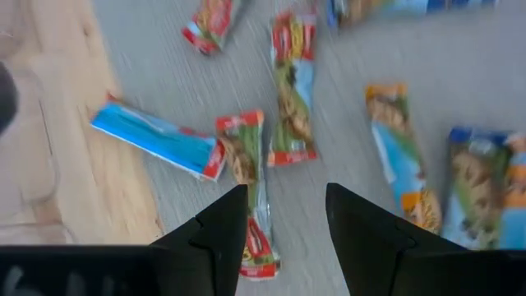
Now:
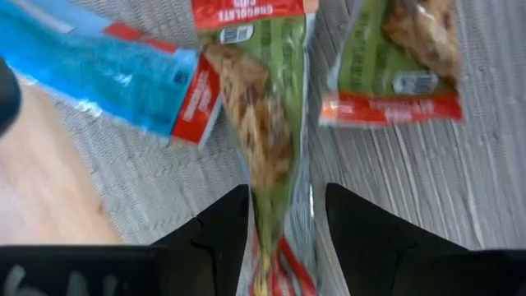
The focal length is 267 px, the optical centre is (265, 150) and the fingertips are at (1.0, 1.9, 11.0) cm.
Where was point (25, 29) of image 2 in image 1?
[146, 130]
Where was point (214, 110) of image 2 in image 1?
[222, 162]
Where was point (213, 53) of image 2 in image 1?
[222, 137]
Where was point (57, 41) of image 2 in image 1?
[158, 134]
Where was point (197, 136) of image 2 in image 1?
[214, 174]
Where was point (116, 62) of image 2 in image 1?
[182, 142]
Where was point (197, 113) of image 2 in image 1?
[214, 163]
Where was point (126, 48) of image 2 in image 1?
[186, 137]
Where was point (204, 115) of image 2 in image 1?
[217, 164]
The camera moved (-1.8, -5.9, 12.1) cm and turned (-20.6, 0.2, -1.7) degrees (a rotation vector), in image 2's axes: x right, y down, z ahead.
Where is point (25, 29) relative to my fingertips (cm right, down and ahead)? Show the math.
Match in image 1: (146, 130)
Lens distortion: small
Corrected for the turn = (146, 130) rotated by (20.6, -0.2, 1.7) degrees = (135, 22)
Disparity in x = 135 − 25 = 110 px
Pixels from centre = 135 − 265 = -130 px
Depth = (focal length × move right − pixels from centre × move ahead) / disparity = (267 × (-1.8) − (-130) × 12.1) / 110 = (-480.6 − (-1573)) / 110 = 1092.4 / 110 = 9.9 cm
Right of the camera = (x − centre x) × depth / focal length = (25 − 265) × 9.9 / 267 = -8.9 cm
Down from the camera = (y − centre y) × depth / focal length = (29 − 150) × 9.9 / 267 = -4.5 cm
From the fingertips = (right, down, depth) − fingertips = (-8.9, -4.5, 9.9) − (1.0, 1.9, 11.0) = (-9.9, -6.4, -1.1) cm
Between the fingers? no
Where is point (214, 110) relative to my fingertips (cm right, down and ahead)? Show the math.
Match in image 1: (222, 162)
Lens distortion: small
Corrected for the turn = (222, 162) rotated by (20.6, -0.2, 1.7) degrees = (220, 62)
Disparity in y = 62 − 110 = -48 px
Pixels from centre = 62 − 150 = -88 px
Depth = (focal length × move down − pixels from centre × move ahead) / disparity = (267 × (-5.9) − (-88) × 12.1) / (-48) = (-1575.3 − (-1064.8)) / (-48) = -510.5 / (-48) = 10.6 cm
Right of the camera = (x − centre x) × depth / focal length = (214 − 265) × 10.6 / 267 = -2.0 cm
Down from the camera = (y − centre y) × depth / focal length = (110 − 150) × 10.6 / 267 = -1.6 cm
From the fingertips = (right, down, depth) − fingertips = (-2.0, -1.6, 10.6) − (1.0, 1.9, 11.0) = (-3.0, -3.5, -0.4) cm
Between the fingers? no
